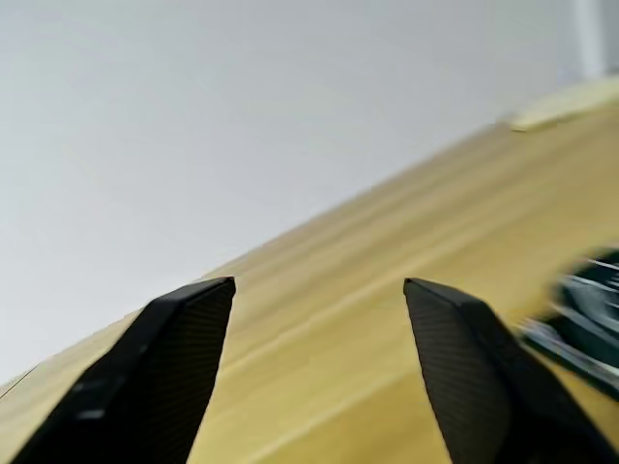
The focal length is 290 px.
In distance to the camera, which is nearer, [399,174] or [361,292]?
[361,292]

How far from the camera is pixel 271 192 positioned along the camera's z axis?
59.0cm

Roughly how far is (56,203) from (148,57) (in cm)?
29.7

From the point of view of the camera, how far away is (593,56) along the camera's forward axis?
0.618 m

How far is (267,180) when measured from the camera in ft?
1.905

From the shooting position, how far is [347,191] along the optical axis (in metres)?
0.620

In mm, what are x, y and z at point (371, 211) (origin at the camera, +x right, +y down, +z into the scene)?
(109, -74, 542)

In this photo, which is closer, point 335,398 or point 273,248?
point 335,398

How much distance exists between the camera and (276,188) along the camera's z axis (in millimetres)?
590

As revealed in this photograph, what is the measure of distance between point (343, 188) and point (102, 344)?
54.5 cm

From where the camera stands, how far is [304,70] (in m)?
0.532

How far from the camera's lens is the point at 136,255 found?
57.0cm

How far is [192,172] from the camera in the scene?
0.546 m

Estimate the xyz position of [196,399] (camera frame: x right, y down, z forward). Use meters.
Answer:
(-0.029, 0.037, 0.074)

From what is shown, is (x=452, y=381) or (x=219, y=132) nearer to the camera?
(x=452, y=381)

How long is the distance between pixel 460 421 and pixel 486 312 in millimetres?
25

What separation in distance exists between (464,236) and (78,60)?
0.624 metres
